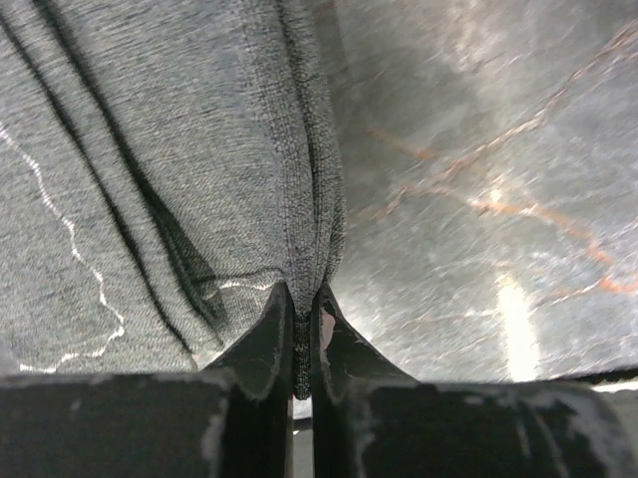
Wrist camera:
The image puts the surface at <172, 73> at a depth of 0.123 m.
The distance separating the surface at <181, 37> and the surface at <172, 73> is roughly 0.010 m.
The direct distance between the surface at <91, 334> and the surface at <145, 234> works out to 0.059 m.
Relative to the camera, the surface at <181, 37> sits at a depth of 0.117 m.
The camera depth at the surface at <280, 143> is 0.123 m.
